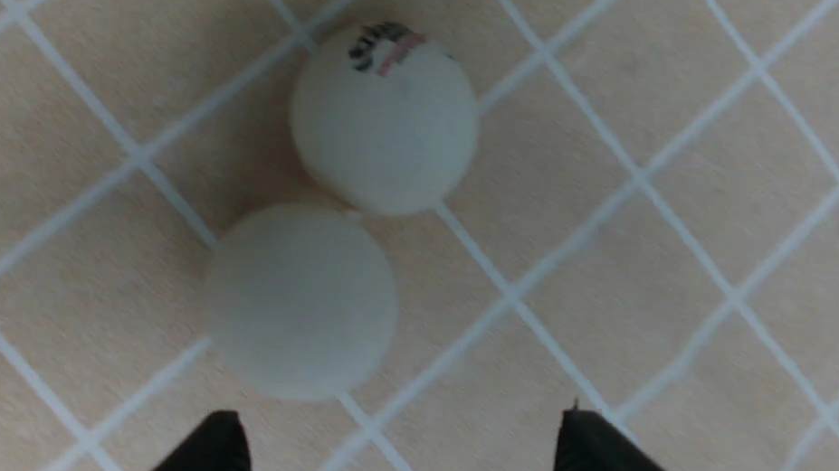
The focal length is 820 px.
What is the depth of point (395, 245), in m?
0.20
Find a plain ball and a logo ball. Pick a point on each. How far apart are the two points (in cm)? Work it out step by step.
Plain ball: at (301, 302), depth ≈ 15.2 cm
Logo ball: at (385, 116), depth ≈ 15.9 cm
Gap in the image plane ≈ 3.9 cm
Depth gap = 15.9 - 15.2 = 0.7 cm
Total distance = √(gap in the image plane² + depth gap²) = √(3.9² + 0.7²) = 4.0 cm
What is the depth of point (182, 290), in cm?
18.4
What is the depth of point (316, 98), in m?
0.16
